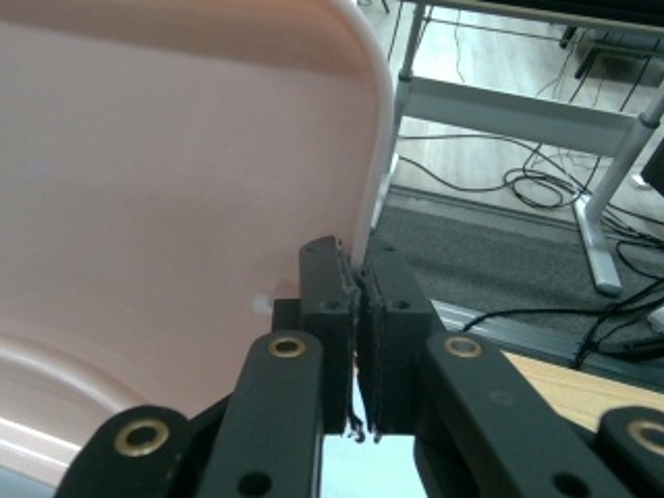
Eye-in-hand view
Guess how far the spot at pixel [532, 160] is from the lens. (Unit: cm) 193.6 cm.
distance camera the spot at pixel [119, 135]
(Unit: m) 0.163 m.
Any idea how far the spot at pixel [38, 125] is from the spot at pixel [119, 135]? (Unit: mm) 34 mm.
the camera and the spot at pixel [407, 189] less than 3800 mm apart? Yep.
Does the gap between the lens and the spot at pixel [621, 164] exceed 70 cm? Yep.
